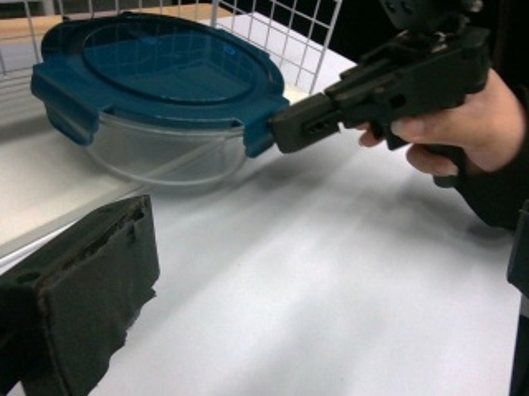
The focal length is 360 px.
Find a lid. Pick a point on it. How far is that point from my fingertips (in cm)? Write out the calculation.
Where the fingertips would meet: at (329, 222), depth ≈ 11.4 cm
Lid: at (159, 70), depth ≈ 24.4 cm
Ahead = object depth - fingertip depth = 24.4 - 11.4 = 13.0 cm
Right of the fingertips ≈ -10.5 cm
Down from the fingertips ≈ -9.5 cm
Distance = √(ahead² + right² + down²) = √(13.0² + (-10.5)² + (-9.5)²) = 19.2 cm
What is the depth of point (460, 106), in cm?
22.2
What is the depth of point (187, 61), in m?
0.259
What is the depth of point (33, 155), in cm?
23.2
